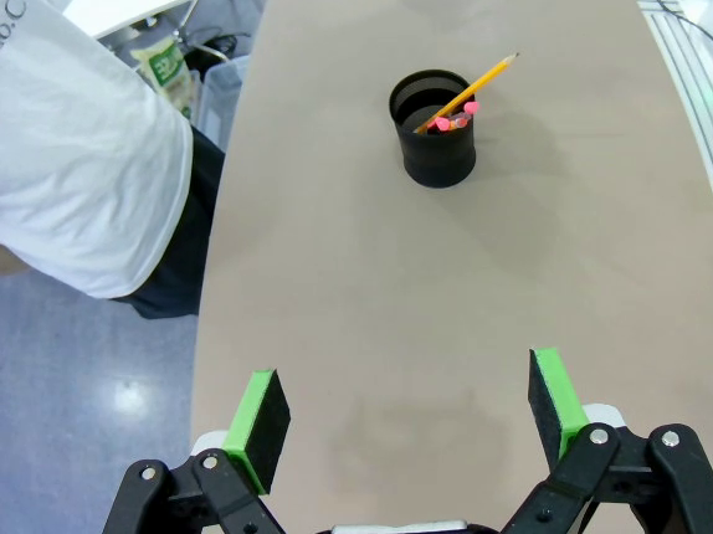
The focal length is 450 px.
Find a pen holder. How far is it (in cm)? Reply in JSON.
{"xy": [437, 158], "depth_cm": 43.7}
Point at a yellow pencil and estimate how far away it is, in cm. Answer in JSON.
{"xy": [465, 93], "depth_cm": 37.5}
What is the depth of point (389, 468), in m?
0.396
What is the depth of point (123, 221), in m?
0.593
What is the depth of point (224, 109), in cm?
181.9
